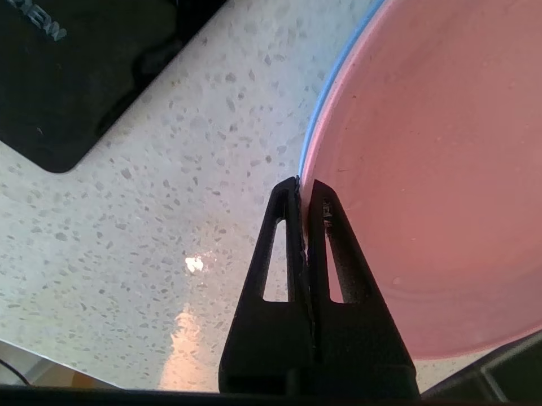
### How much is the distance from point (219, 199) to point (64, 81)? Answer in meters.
Roughly 0.074 m.

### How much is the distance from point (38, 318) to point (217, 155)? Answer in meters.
Roughly 0.123 m.

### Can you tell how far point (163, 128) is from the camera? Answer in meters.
Roughly 0.142 m.

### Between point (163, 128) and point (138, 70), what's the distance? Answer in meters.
Roughly 0.023 m.

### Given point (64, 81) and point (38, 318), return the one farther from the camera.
Point (38, 318).

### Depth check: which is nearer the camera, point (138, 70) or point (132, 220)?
Point (138, 70).

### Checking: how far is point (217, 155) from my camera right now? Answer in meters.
Roughly 0.153 m.

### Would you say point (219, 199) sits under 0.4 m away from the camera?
Yes.

